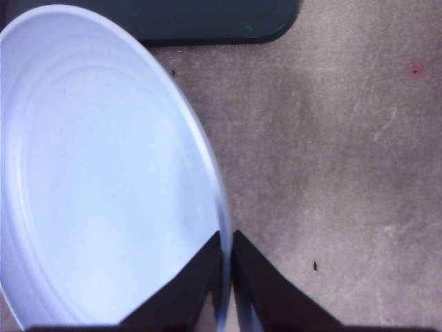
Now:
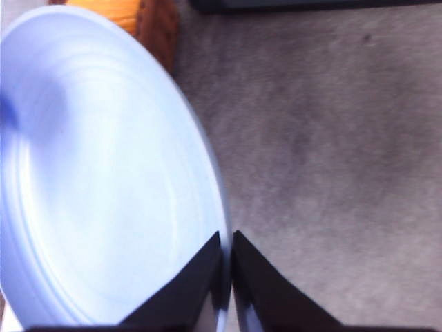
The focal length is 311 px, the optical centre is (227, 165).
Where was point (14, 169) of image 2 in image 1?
out of view
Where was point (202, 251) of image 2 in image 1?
on the gripper
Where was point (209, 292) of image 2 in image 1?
on the gripper
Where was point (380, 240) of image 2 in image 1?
hidden
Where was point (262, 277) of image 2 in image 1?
on the gripper
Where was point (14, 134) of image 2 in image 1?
out of view
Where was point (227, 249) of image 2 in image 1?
on the gripper
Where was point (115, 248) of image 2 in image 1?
out of view
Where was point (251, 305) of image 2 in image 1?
on the gripper
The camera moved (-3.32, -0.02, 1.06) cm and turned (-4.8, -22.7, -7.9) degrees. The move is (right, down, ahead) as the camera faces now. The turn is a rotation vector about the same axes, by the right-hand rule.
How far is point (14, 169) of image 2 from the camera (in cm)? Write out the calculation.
Same point in image 1: out of view, so can't triangulate
Depth ~ 20.4 cm
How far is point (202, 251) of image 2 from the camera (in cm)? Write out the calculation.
Same point in image 1: it moves with the camera, so can't triangulate
Depth ~ 10.3 cm
